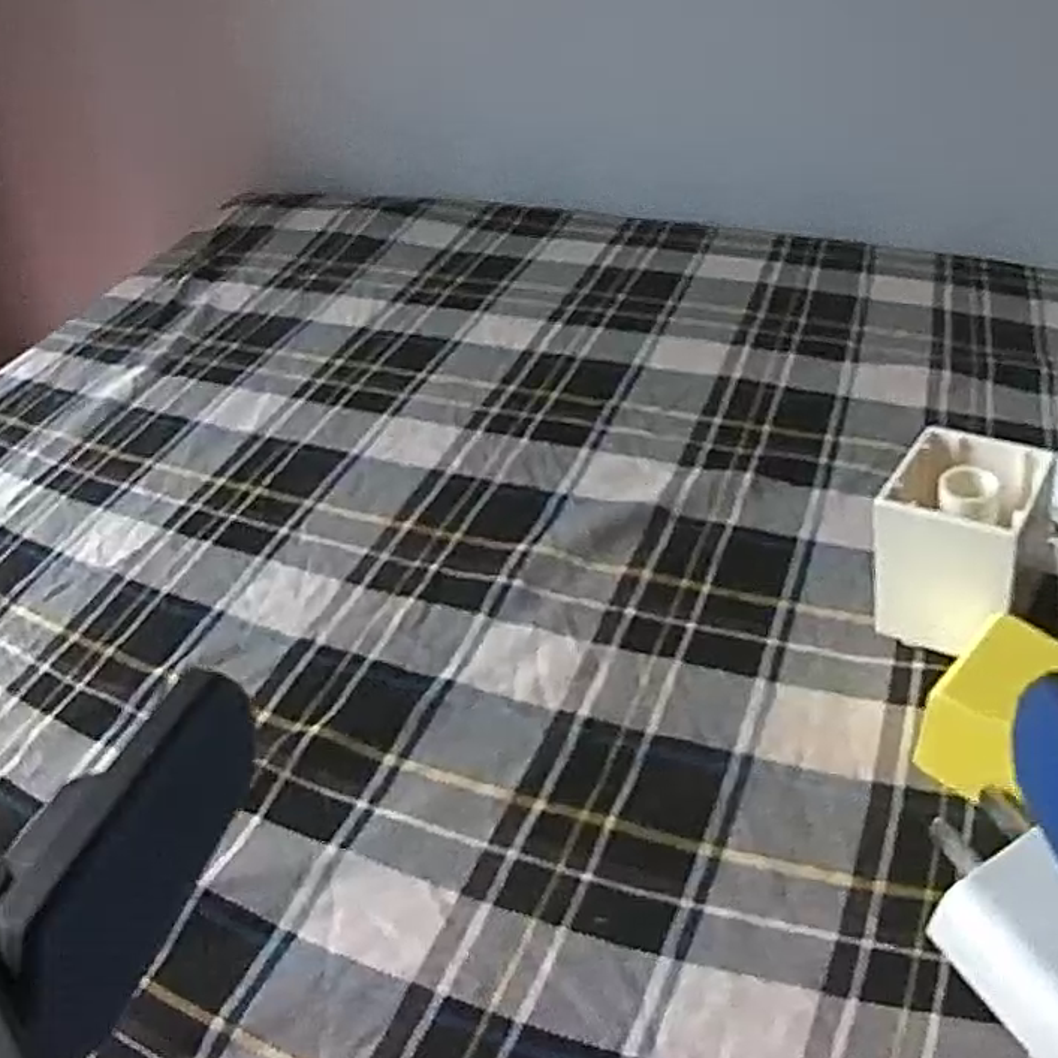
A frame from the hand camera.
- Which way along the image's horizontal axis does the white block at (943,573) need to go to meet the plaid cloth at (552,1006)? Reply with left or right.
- left
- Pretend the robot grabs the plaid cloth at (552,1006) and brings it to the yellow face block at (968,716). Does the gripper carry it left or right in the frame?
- right
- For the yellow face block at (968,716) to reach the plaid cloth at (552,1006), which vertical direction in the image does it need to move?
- down
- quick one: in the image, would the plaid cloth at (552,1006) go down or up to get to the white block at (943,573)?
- up
